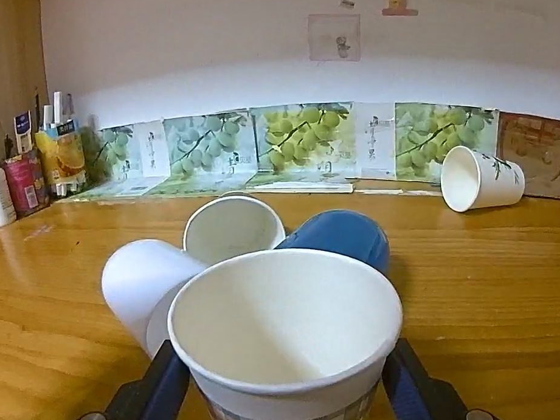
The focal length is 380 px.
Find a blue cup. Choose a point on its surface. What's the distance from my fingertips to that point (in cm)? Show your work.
Where the fingertips would meet: pixel (289, 350), depth ≈ 12.9 cm
Blue cup: pixel (340, 231), depth ≈ 23.5 cm
Ahead = object depth - fingertip depth = 23.5 - 12.9 = 10.6 cm
Right of the fingertips ≈ 3.3 cm
Down from the fingertips ≈ -4.6 cm
Distance = √(ahead² + right² + down²) = √(10.6² + 3.3² + (-4.6)²) = 12.0 cm
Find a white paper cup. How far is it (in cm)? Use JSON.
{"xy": [475, 179], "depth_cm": 36.9}
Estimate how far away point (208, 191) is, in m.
0.51
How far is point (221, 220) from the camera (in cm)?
26.0
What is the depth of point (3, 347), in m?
0.22
